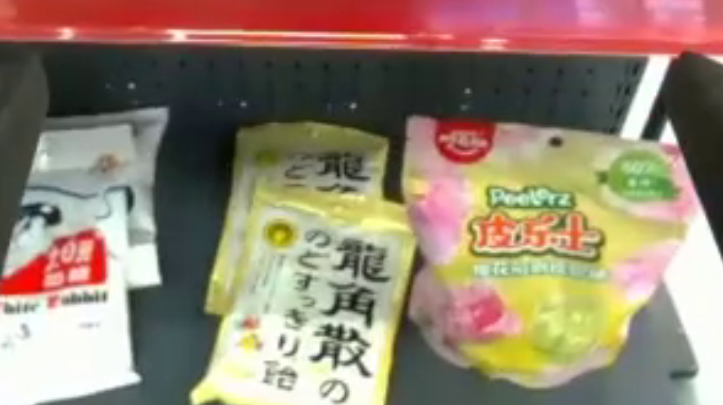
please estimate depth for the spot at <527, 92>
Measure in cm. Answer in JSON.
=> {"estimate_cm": 72.4}
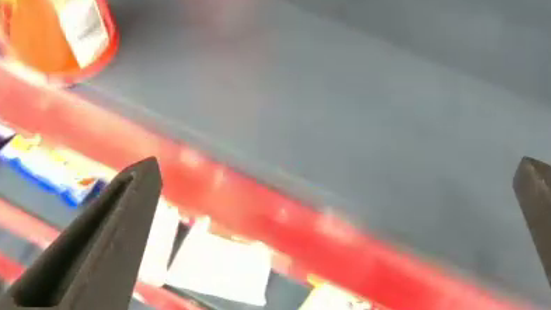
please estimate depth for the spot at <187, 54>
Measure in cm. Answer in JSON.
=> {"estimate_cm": 30.3}
